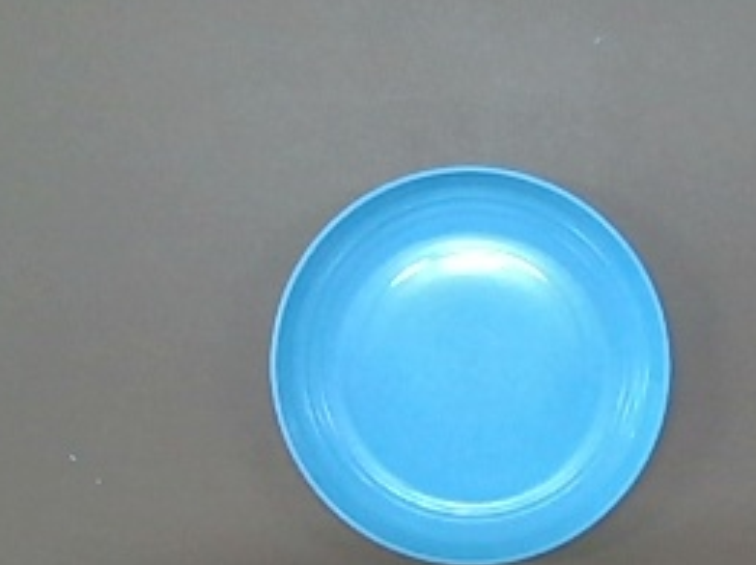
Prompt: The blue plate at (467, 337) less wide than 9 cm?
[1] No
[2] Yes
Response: [1] No

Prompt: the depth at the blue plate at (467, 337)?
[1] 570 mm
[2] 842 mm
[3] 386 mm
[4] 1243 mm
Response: [1] 570 mm

